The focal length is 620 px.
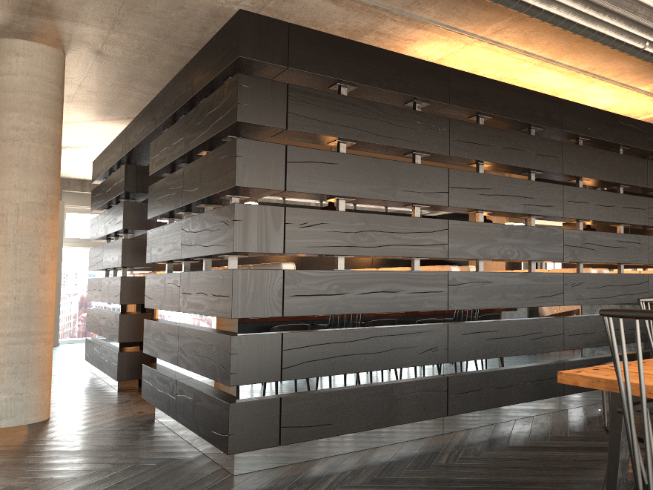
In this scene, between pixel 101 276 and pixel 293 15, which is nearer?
pixel 293 15

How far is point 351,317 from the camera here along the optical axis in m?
4.26

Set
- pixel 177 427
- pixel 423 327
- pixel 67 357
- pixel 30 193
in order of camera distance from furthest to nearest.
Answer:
pixel 67 357 → pixel 30 193 → pixel 177 427 → pixel 423 327

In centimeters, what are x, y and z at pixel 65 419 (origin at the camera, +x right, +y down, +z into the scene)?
(-204, 144, 603)

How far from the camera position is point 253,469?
3.96 meters

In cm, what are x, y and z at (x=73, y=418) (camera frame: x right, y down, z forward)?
(-199, 145, 605)

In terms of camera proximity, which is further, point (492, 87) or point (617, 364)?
point (492, 87)

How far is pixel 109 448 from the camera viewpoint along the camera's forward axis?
192 inches

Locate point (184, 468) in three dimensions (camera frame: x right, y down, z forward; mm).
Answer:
(-805, 1351, 4183)

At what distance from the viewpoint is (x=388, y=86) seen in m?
4.39

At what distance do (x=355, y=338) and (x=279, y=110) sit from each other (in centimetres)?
152

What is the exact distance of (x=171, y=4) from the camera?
4.95m

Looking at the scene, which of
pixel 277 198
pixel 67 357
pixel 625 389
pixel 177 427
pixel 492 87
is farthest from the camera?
pixel 67 357

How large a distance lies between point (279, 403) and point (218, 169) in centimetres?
151

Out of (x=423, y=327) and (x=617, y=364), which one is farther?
(x=423, y=327)

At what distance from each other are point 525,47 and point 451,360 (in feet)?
8.75

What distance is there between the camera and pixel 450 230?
4.55 m

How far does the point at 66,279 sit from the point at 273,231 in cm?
1089

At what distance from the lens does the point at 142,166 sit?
24.2 ft

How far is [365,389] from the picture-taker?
4213 mm

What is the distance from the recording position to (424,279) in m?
4.44

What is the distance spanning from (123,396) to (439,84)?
4.59 m

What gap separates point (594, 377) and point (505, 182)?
307 cm
